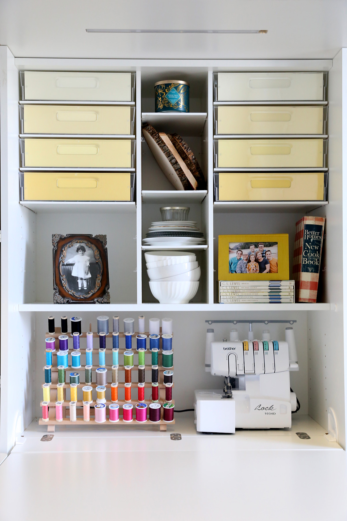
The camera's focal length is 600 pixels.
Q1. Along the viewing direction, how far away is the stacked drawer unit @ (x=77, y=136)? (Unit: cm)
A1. 171.4 cm

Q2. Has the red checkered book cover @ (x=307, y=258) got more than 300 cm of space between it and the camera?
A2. No

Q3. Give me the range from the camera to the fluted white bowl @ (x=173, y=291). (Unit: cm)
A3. 172.6 cm

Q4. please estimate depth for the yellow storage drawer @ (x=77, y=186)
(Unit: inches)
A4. 67.6 in

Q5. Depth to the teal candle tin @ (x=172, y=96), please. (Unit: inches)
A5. 68.7 in

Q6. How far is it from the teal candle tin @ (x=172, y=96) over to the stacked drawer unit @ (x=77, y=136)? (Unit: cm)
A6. 29.7 cm

